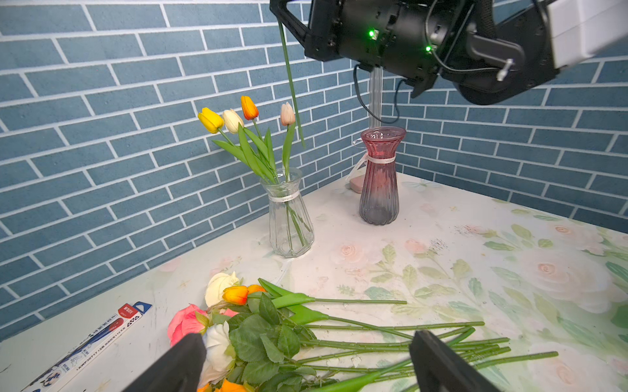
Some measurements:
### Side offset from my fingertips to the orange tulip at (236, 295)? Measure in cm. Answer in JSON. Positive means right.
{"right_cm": -12.2}

